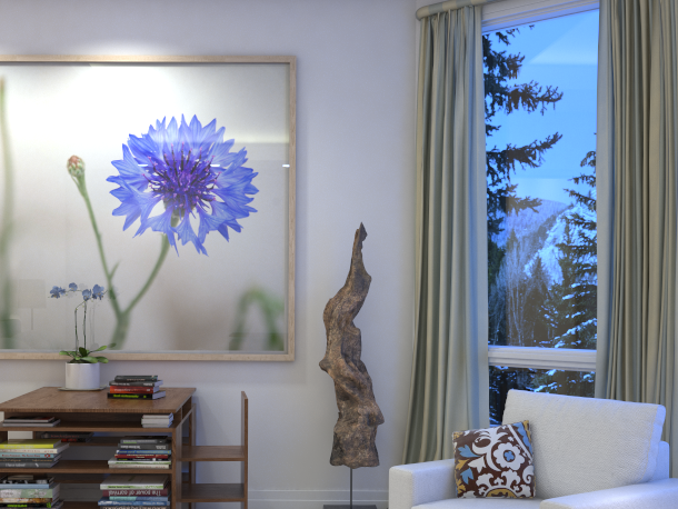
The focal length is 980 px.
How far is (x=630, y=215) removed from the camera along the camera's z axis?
4.07m

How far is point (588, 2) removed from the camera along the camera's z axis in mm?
4295

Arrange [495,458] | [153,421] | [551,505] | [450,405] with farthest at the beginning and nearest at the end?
[450,405] > [153,421] > [495,458] > [551,505]

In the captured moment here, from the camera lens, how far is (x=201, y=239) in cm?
474

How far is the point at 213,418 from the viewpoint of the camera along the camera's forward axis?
4715 mm

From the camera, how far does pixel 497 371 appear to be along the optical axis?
14.8 feet

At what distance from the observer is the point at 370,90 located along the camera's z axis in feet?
15.8

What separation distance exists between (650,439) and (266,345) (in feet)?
6.75

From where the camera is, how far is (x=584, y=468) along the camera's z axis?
328 centimetres

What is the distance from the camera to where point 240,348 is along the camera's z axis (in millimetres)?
4724

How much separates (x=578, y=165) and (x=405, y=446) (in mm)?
1516

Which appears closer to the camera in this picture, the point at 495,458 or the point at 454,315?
the point at 495,458

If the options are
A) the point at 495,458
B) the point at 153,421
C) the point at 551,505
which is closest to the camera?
the point at 551,505

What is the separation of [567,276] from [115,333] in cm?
212

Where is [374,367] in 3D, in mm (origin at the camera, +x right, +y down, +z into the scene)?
(169, 548, 4771)

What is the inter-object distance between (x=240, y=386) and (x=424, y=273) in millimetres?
1036

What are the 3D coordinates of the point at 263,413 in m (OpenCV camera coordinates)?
(-0.36, 0.77, 4.73)

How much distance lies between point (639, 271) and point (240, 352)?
73.2 inches

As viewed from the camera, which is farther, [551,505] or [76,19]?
[76,19]

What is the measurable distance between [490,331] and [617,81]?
123 centimetres

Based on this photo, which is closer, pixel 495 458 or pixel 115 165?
pixel 495 458

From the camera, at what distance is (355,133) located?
4.81 meters

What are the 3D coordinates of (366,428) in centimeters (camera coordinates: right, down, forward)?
(12, 79, 444)
